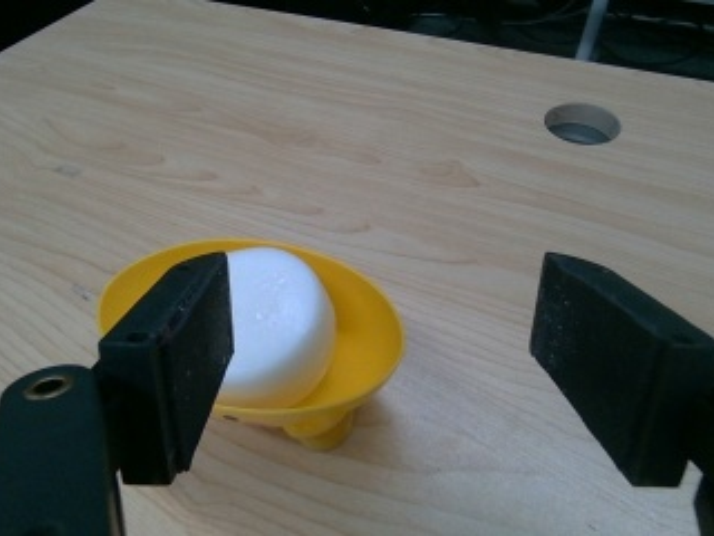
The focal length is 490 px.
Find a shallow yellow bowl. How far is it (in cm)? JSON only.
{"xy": [315, 420], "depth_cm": 16.9}
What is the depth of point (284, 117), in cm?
37.3
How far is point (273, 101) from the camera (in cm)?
38.7
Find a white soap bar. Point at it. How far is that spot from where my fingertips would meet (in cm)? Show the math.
Where the fingertips would meet: pixel (381, 296), depth: about 11.2 cm
White soap bar: pixel (282, 309), depth: about 18.0 cm
Forward = object depth - fingertip depth = 18.0 - 11.2 = 6.8 cm
Right of the fingertips: about -3.1 cm
Down from the fingertips: about 0.9 cm
Distance = sqrt(forward^2 + right^2 + down^2) = sqrt(6.8^2 + (-3.1)^2 + 0.9^2) = 7.5 cm
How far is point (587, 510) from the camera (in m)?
0.185
